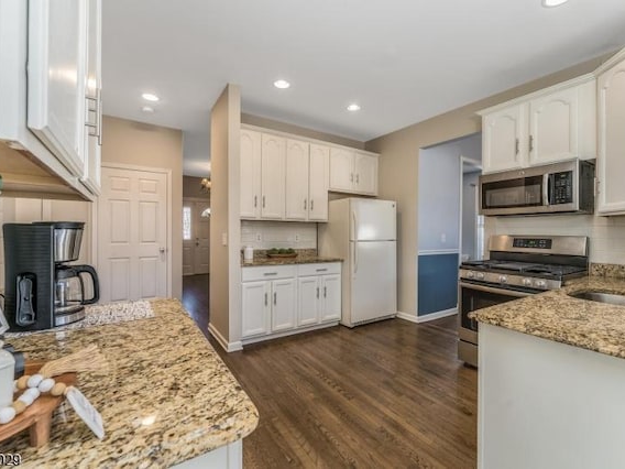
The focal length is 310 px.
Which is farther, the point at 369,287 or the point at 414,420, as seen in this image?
the point at 369,287

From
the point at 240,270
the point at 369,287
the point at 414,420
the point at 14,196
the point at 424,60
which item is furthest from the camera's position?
the point at 369,287

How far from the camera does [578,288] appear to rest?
185 centimetres

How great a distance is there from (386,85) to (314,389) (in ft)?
9.31

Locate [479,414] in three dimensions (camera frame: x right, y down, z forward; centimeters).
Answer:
(74, 79, 135)

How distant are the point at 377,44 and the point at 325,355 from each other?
9.01 ft

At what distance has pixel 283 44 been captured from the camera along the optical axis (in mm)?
2374

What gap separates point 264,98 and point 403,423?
3226 millimetres

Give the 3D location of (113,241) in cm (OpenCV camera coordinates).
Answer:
(-257, 9, 398)

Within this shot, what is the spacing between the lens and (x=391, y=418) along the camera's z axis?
78.6 inches

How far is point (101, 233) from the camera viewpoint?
12.8ft

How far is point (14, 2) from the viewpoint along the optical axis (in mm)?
414

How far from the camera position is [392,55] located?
2518 mm

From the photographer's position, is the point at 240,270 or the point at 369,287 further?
the point at 369,287

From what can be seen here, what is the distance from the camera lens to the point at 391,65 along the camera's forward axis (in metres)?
2.67

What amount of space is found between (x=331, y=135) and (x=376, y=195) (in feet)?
3.66

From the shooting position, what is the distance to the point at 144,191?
416 centimetres

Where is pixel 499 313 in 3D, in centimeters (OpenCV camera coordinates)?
(80, 34, 131)

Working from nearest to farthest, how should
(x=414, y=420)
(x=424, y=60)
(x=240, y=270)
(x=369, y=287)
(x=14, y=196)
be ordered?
(x=14, y=196) → (x=414, y=420) → (x=424, y=60) → (x=240, y=270) → (x=369, y=287)

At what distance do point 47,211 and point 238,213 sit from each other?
2.27 meters

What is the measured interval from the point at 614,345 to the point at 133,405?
4.39 feet

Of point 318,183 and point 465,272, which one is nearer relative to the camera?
point 465,272

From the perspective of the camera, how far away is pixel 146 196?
4.17m
